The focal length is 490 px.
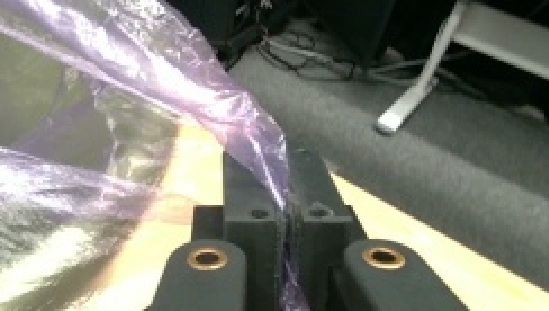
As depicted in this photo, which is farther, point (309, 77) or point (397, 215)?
point (309, 77)

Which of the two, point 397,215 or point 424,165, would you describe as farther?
point 424,165

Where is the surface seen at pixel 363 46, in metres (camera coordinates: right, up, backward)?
(0.308, 0.384, -1.746)

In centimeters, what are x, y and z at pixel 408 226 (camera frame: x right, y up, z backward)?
(10.6, -5.6, -40.6)

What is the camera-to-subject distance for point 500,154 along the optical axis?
5.708 feet

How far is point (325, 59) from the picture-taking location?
6.373ft

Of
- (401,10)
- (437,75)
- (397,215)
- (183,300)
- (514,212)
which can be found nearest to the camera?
(183,300)

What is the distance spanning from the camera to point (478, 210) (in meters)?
1.49

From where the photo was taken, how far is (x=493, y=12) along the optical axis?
1738 millimetres

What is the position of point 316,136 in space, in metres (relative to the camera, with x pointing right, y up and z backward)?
(0.129, 0.062, -1.583)

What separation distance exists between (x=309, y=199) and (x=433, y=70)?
6.084 ft

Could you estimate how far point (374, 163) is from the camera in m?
1.54

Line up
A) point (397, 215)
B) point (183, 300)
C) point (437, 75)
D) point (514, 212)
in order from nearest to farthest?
point (183, 300), point (397, 215), point (514, 212), point (437, 75)

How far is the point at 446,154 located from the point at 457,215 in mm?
282

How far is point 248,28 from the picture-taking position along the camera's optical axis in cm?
179.4

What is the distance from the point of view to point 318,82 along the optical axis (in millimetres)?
1835

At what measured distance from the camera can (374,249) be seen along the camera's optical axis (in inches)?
2.91

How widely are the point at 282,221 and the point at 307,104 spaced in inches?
64.46

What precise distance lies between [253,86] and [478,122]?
0.84m

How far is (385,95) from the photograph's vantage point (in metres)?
1.86

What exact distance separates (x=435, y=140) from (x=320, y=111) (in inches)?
15.66

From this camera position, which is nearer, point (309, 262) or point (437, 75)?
point (309, 262)

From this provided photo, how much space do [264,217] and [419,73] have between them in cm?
202.9
